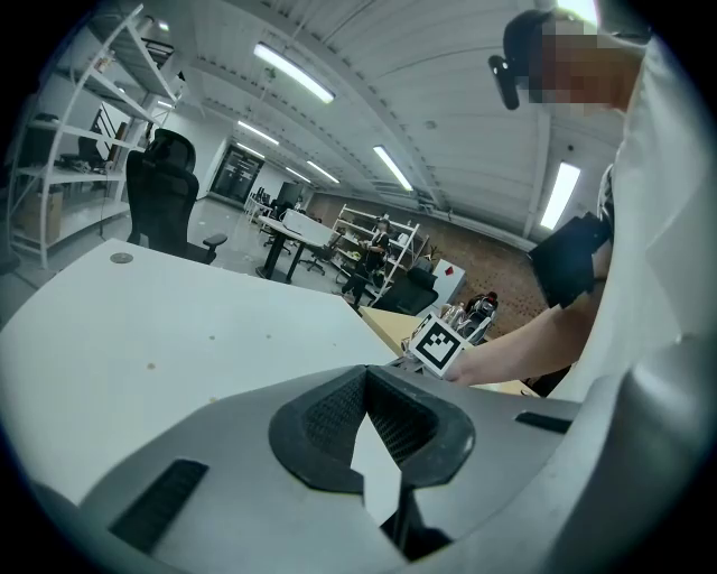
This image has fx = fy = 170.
- depth reading for point <319, 306>: 0.54 m
- point <316, 284>/point <356, 225> closer to camera: point <316, 284>
- point <285, 177> camera distance: 4.83 m
- estimated 3D distance, point <453, 251> to point <319, 306>: 3.67 m
- estimated depth of point <491, 181>: 2.01 m
- real distance point <491, 181> to point <390, 182>: 2.43 m
- point <390, 182> z-depth: 3.83 m
